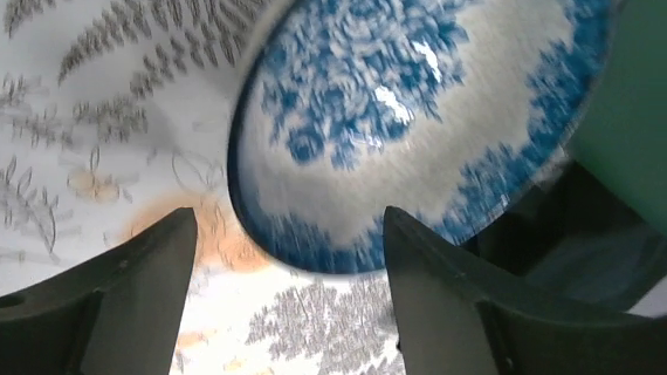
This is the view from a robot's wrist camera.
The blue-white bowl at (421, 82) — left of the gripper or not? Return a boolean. False
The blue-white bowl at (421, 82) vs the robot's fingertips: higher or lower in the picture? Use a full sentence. In the picture, the blue-white bowl at (421, 82) appears higher than the robot's fingertips.
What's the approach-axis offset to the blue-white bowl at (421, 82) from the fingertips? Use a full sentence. The forward distance from the fingertips along the approach axis to the blue-white bowl at (421, 82) is 0.051 meters.
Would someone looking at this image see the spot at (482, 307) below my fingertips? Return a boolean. True.
